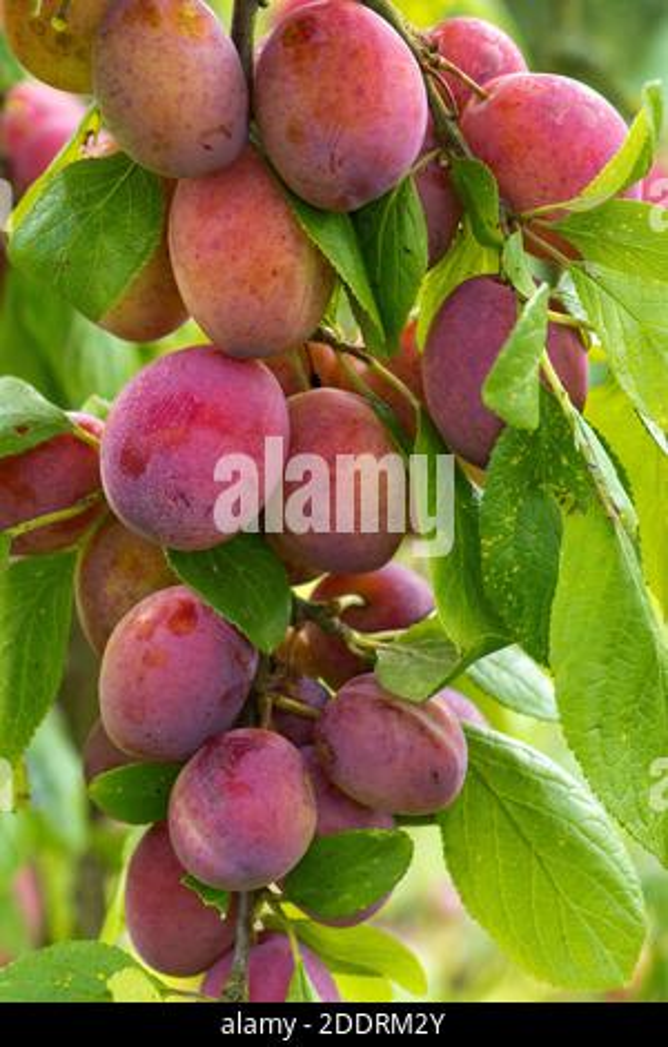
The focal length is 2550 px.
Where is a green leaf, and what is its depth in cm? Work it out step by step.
Pixel: (544, 867)
Endpoints: (466, 729), (613, 987)
Span in the image = √((613 − 466)² + (987 − 729)²) = 297 px
Real span ≈ 7.2 cm
Depth = focal length × real span / span in the image = 2550 × 7.2 / 297 = 61.8 cm
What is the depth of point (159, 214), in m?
0.582
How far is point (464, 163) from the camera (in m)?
0.563
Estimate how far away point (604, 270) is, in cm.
56.7
